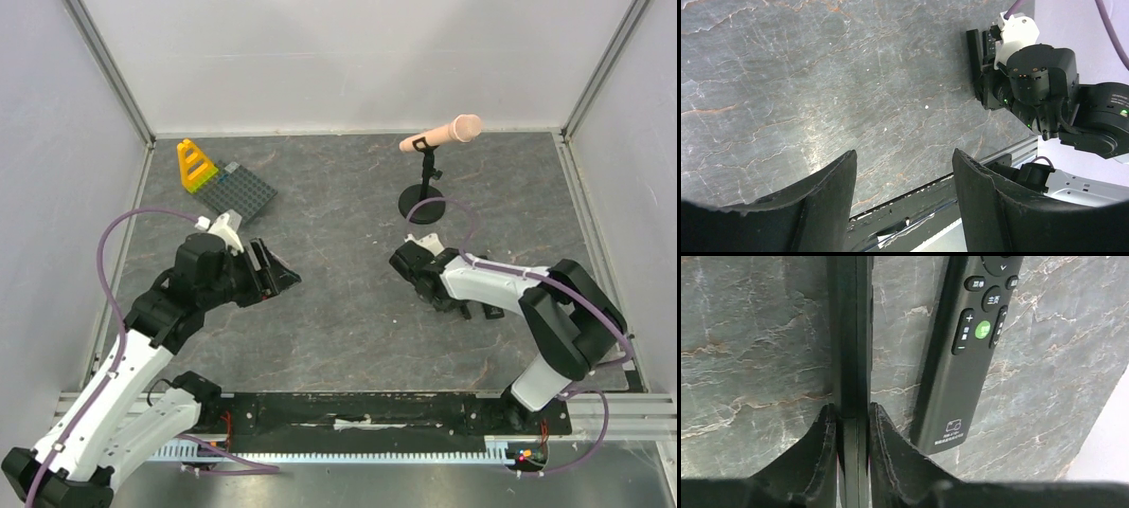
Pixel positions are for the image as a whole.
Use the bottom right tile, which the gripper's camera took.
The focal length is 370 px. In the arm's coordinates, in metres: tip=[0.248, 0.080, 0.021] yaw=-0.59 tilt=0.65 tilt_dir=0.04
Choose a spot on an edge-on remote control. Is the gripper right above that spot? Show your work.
Edge-on remote control: pixel (849, 276)
Spot straight below the gripper: (837, 395)
Error right in the picture ≈ -0.011 m, ignoring height (the point only appears right of the landing spot because of the viewpoint)
Error up in the picture ≈ 0.061 m
Picture right, in the arm's axes = (cos(yaw), sin(yaw)) = (cos(-0.59), sin(-0.59)) = (0.831, -0.556)
Picture up, in the arm's axes = (-sin(yaw), cos(yaw)) = (0.556, 0.831)
Move = error right × picture right + error up × picture up = -0.011 × (0.831, -0.556) + 0.061 × (0.556, 0.831) = (0.025, 0.057) m
Target = tip + move = (0.248, 0.080) + (0.025, 0.057) = (0.273, 0.137) m
Length of the move = √(0.025² + 0.057²) = 0.062 m
Lined up (within 0.02 m)? 0.062 ≥ 0.02, so no
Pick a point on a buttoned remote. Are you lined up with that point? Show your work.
Buttoned remote: pixel (987, 292)
Spot straight below the gripper: (837, 395)
Error right in the picture ≈ 0.069 m
Error up in the picture ≈ 0.038 m
Picture right, in the arm's axes = (cos(yaw), sin(yaw)) = (cos(-0.59), sin(-0.59)) = (0.831, -0.556)
Picture up, in the arm's axes = (-sin(yaw), cos(yaw)) = (0.556, 0.831)
Move = error right × picture right + error up × picture up = 0.069 × (0.831, -0.556) + 0.038 × (0.556, 0.831) = (0.078, -0.007) m
Target = tip + move = (0.248, 0.080) + (0.078, -0.007) = (0.326, 0.073) m
Length of the move = √(0.078² + (-0.007)²) = 0.078 m
Lined up (within 0.02 m)? 0.078 ≥ 0.02, so no
